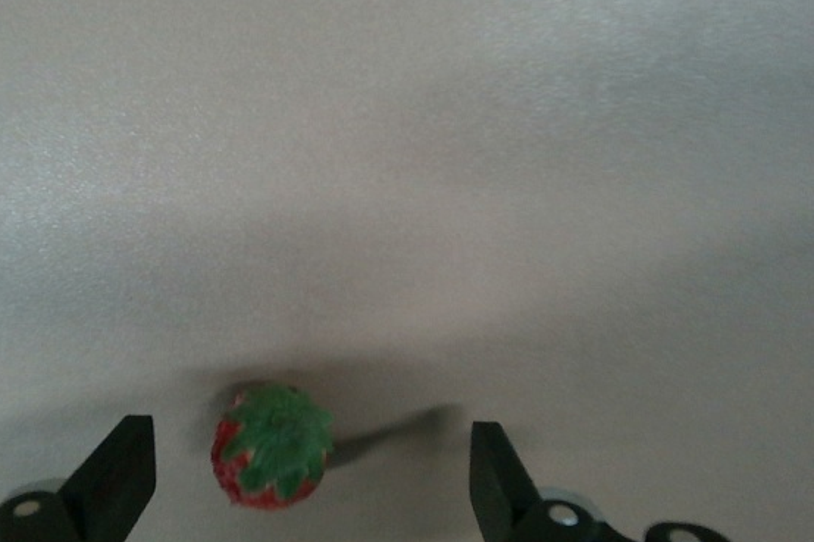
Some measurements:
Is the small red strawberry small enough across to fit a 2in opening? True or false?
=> True.
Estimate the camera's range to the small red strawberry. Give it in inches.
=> 5.5in.
